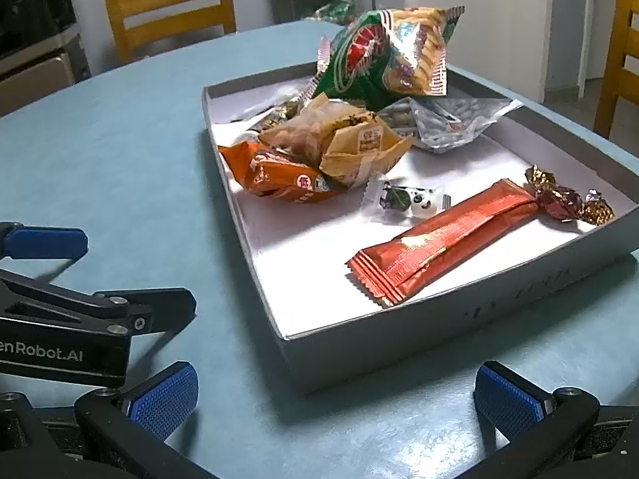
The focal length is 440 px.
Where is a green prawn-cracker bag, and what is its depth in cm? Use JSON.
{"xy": [388, 59], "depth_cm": 28.5}
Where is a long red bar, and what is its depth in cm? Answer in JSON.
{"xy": [446, 239], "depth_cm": 20.0}
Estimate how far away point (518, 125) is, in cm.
26.1
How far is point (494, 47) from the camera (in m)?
2.06
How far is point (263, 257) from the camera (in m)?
0.22
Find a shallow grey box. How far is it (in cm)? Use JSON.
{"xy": [475, 323], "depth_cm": 16.9}
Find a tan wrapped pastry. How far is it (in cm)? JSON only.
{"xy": [341, 143], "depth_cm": 22.3}
